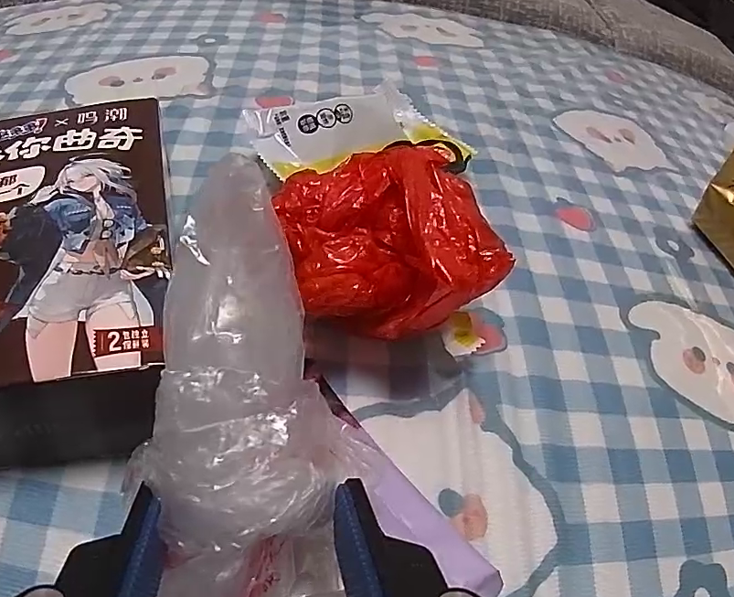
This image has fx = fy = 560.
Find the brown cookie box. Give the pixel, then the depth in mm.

x=47, y=277, 144 millimeters

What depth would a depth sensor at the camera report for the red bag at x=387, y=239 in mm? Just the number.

179

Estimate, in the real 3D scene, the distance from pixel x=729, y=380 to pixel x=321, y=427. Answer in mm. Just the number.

221

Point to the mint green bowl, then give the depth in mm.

not in view

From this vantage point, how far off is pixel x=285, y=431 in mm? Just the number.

107

